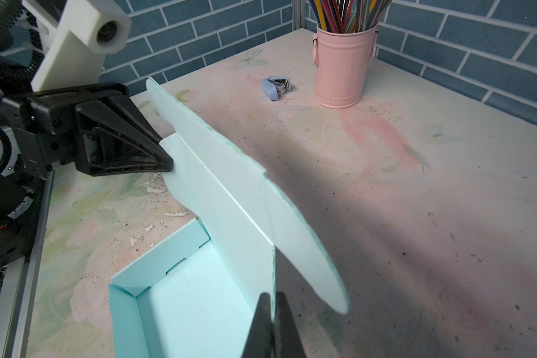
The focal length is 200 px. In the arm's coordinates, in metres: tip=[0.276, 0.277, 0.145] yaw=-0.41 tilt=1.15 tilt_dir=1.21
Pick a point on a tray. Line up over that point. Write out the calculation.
Tray: at (189, 298)
Going straight down, the gripper lands at: (283, 334)
Offset right in the picture ≈ -0.102 m
Offset up in the picture ≈ 0.032 m
Picture right, in the arm's axes = (cos(yaw), sin(yaw)) = (cos(-0.41), sin(-0.41)) = (0.917, -0.399)
Picture up, in the arm's axes = (-sin(yaw), cos(yaw)) = (0.399, 0.917)
Move = offset right × picture right + offset up × picture up = -0.102 × (0.917, -0.399) + 0.032 × (0.399, 0.917) = (-0.081, 0.070) m
Goal = tip + move = (0.276, 0.277) + (-0.081, 0.070) = (0.195, 0.347) m
Distance to move = √((-0.081)² + 0.070²) = 0.107 m
Lined up before the move (within 0.02 m)? 0.107 ≥ 0.02, so no
